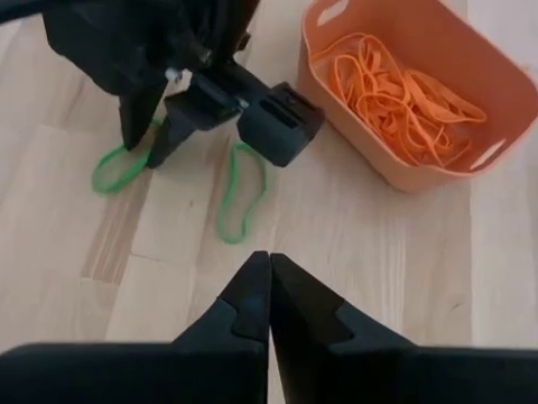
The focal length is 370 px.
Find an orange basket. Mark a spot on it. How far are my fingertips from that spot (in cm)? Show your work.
Where the fingertips would meet: at (274, 266), depth ≈ 10.9 cm
Orange basket: at (432, 40), depth ≈ 25.9 cm
Forward = object depth - fingertip depth = 25.9 - 10.9 = 15.0 cm
Right of the fingertips ≈ 12.8 cm
Down from the fingertips ≈ -13.5 cm
Straight-line distance = √(forward² + right² + down²) = √(15.0² + 12.8² + (-13.5)²) = 23.9 cm
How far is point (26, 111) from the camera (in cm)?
26.8
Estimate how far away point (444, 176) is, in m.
0.224
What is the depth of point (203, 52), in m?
0.179
